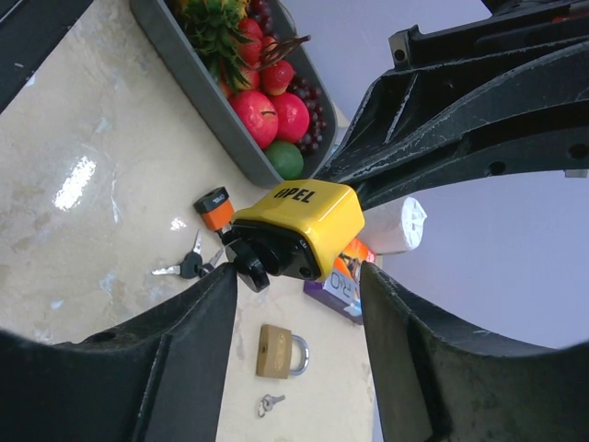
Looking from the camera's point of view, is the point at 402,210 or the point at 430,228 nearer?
the point at 402,210

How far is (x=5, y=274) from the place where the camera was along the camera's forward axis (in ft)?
0.93

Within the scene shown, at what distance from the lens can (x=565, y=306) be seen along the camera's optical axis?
0.59 m

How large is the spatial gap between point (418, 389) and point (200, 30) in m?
0.47

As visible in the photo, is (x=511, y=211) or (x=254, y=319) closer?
(x=254, y=319)

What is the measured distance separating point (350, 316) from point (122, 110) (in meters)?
0.49

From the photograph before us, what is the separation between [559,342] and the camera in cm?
57.3

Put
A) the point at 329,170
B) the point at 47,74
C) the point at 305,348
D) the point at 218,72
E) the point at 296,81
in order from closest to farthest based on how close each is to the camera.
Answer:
the point at 329,170
the point at 47,74
the point at 218,72
the point at 305,348
the point at 296,81

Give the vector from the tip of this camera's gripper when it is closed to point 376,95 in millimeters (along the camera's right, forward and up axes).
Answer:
(41, 43, 88)

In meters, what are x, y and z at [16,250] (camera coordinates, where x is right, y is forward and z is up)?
(-0.234, 0.293, -0.019)

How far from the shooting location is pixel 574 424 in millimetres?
39

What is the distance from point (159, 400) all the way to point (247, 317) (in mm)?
424

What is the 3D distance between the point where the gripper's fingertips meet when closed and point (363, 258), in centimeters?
59.0

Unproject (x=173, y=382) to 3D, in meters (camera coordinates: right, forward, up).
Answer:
(-0.026, 0.074, -0.032)

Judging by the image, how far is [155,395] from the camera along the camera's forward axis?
0.212 ft

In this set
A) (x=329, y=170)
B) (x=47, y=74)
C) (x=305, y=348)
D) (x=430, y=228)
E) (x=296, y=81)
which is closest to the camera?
(x=329, y=170)

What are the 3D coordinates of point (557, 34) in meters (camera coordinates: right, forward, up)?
(0.103, 0.145, 0.078)

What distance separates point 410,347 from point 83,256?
0.34 meters

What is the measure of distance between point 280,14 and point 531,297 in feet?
2.10

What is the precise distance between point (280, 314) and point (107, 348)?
48.0cm

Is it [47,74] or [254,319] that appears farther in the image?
[254,319]

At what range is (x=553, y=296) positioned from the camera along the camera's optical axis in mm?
608

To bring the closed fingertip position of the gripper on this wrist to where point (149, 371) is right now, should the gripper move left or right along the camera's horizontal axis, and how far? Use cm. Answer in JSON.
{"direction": "left", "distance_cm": 2.5}

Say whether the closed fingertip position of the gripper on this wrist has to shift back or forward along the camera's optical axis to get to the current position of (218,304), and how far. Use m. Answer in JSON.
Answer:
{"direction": "back", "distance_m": 0.036}

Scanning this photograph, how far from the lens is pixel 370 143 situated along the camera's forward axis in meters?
0.17

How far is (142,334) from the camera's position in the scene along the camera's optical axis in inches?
3.01

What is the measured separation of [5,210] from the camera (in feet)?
0.96
